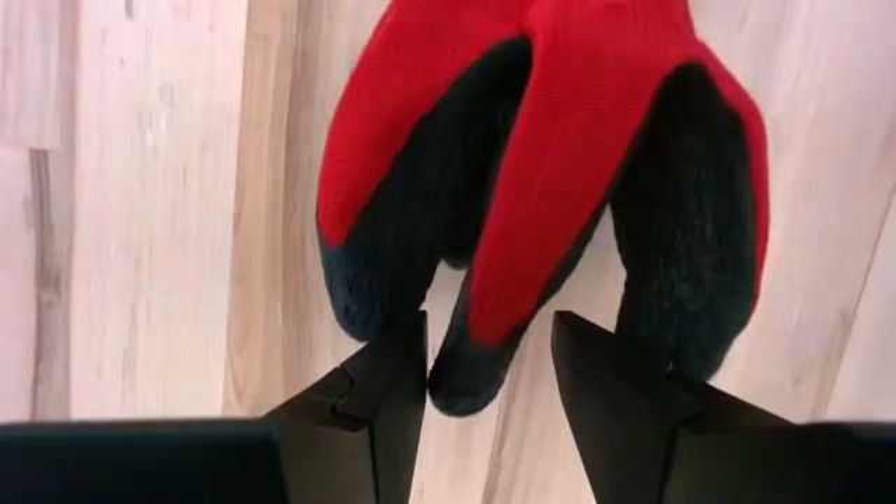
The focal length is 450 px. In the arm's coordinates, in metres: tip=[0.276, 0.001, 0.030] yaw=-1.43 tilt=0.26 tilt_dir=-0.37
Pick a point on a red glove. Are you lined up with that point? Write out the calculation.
Red glove: at (560, 154)
Where the gripper would land: (493, 335)
Offset right in the image: about 0.005 m
Offset up in the image: about 0.041 m
Image right, in the arm's axes = (cos(yaw), sin(yaw)) = (cos(-1.43), sin(-1.43)) = (0.140, -0.990)
Image up, in the arm's axes = (-sin(yaw), cos(yaw)) = (0.990, 0.140)
Move = offset right * image right + offset up * image up = 0.005 * (0.140, -0.990) + 0.041 * (0.990, 0.140) = (0.041, 0.001) m
New position = tip + move = (0.276, 0.001) + (0.041, 0.001) = (0.317, 0.002) m
Length of the move = sqrt(0.041^2 + 0.001^2) = 0.041 m
Lined up (within 0.02 m)? 0.041 >= 0.02, so no
